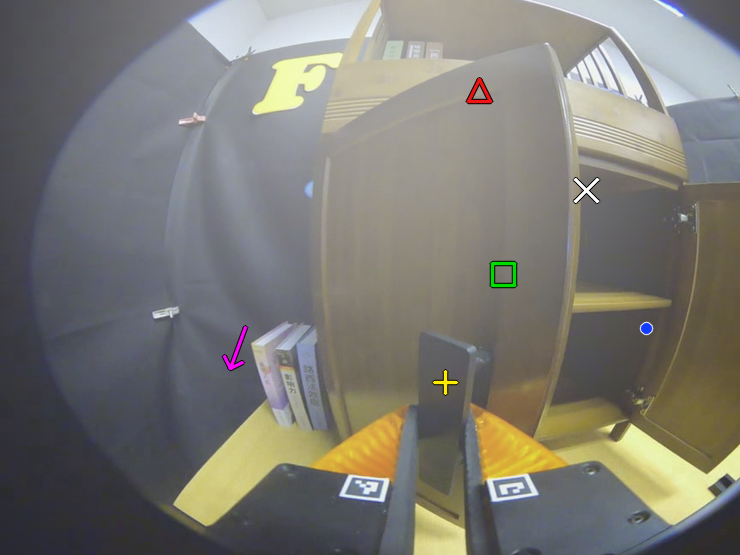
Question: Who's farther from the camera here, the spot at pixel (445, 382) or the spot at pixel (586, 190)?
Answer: spot at pixel (586, 190)

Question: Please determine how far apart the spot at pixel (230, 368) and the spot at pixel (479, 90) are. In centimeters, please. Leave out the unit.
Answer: 110

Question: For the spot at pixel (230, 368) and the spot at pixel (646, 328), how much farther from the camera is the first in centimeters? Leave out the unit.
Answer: 60

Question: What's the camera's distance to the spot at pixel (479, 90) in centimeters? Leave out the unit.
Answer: 12

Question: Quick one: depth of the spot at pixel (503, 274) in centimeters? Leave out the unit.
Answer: 13

